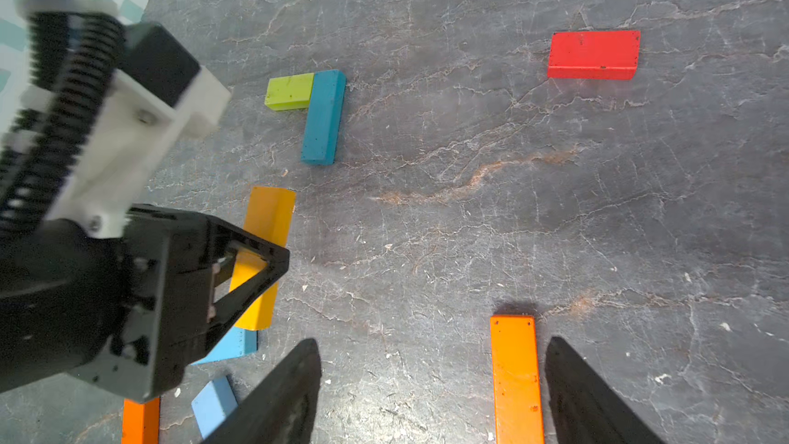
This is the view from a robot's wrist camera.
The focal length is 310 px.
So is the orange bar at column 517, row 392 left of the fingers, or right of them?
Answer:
Right.
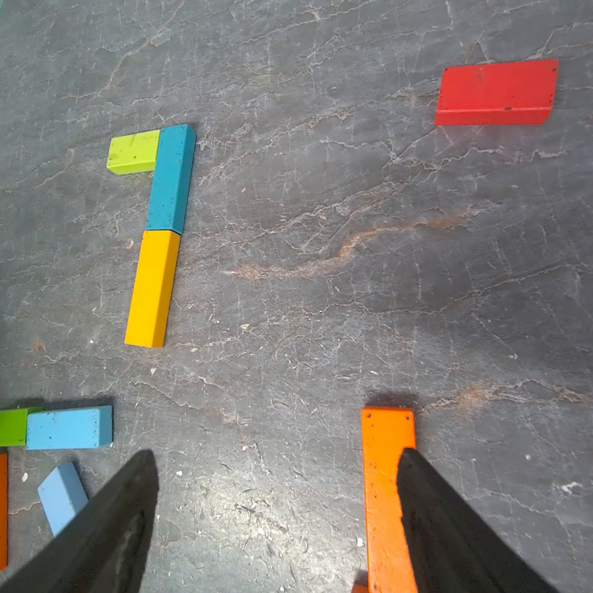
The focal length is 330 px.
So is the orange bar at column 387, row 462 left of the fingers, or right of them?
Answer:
Right.
